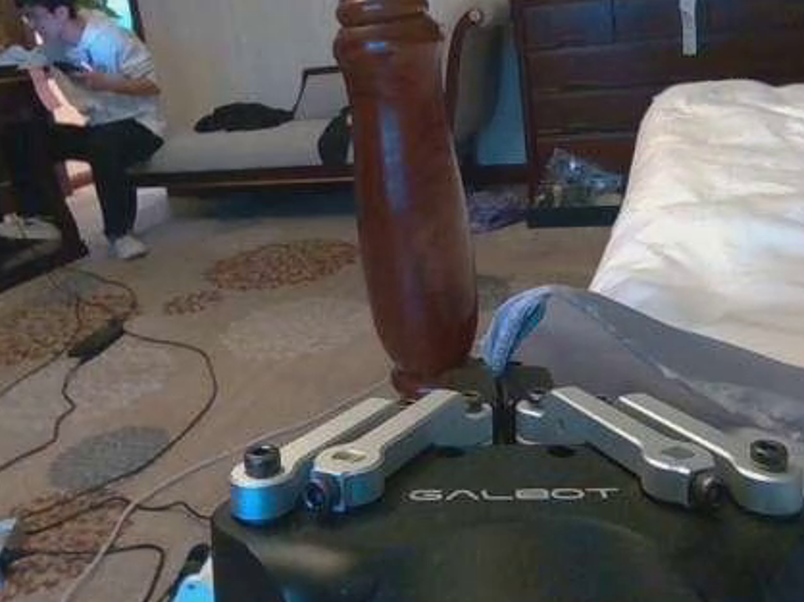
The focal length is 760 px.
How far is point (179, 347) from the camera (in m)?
2.17
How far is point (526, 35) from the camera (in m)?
3.08
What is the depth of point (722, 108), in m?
1.30
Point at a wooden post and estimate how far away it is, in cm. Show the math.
Position in the image: (393, 100)
Opposite edges: (340, 70), (441, 55)
Size in pixels = sqrt((441 - 340)**2 + (70 - 55)**2) = 102 px
True size ~ 8.3 cm
Distance = focal length * true size / size in pixels = 760 * 8.3 / 102 = 61.8 cm
